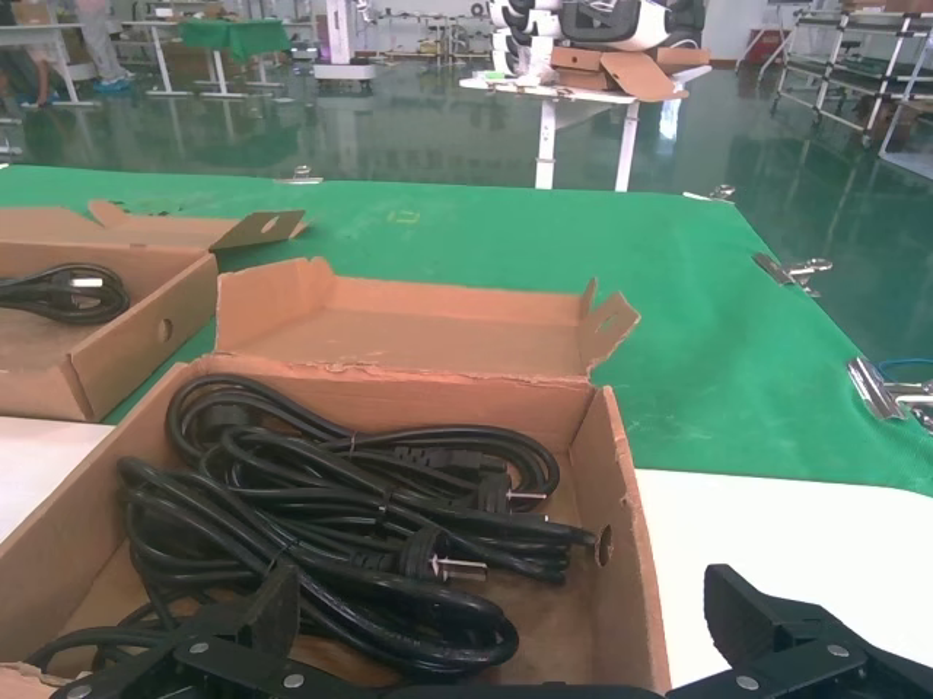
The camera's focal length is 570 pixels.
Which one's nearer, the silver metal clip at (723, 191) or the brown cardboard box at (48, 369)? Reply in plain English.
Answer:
The brown cardboard box is nearer.
